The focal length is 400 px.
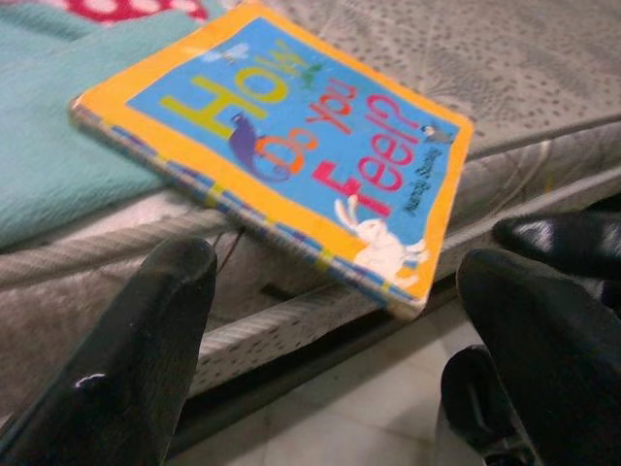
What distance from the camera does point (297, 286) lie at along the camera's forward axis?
23.2 cm

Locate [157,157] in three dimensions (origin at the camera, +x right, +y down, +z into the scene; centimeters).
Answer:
(-7.3, -3.5, 18.4)

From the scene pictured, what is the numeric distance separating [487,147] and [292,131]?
0.170 m

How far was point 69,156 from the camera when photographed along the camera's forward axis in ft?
0.562

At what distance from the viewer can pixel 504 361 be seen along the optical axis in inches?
3.22

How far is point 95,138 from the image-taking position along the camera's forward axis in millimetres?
183

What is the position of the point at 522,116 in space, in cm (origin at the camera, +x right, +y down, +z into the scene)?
(19.2, -10.6, 35.8)

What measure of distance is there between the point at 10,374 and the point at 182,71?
6.74 inches

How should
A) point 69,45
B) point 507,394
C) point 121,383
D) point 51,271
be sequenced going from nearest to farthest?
point 121,383
point 507,394
point 51,271
point 69,45

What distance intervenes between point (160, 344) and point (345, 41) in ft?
1.130

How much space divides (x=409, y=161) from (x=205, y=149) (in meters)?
0.125

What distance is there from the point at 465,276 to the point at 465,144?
200 millimetres

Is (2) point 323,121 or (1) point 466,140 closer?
(2) point 323,121

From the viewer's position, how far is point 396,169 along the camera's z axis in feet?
0.775

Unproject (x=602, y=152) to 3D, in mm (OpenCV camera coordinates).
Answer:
(309, -85, 417)

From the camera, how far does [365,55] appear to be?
34.4 cm

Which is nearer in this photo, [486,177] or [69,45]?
[69,45]

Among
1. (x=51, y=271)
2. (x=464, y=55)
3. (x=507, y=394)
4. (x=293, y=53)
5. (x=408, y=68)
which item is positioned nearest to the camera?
(x=507, y=394)

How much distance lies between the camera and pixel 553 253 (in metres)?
0.180

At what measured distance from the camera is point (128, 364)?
57 mm

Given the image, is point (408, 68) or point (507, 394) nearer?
point (507, 394)

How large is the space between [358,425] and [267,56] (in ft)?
1.738

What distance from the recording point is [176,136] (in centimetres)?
19.4
